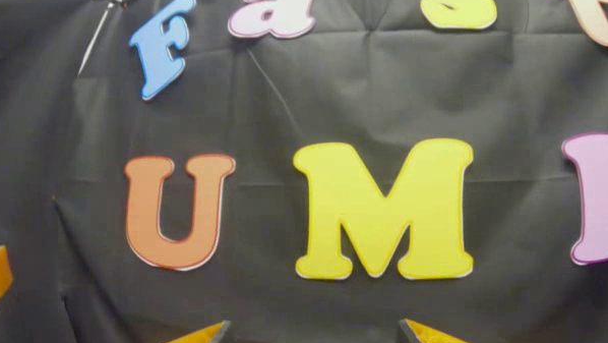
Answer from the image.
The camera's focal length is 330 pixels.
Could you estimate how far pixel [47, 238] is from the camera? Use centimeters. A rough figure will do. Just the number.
65
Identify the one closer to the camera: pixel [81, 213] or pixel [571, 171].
pixel [571, 171]
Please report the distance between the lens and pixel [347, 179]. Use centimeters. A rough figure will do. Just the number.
62
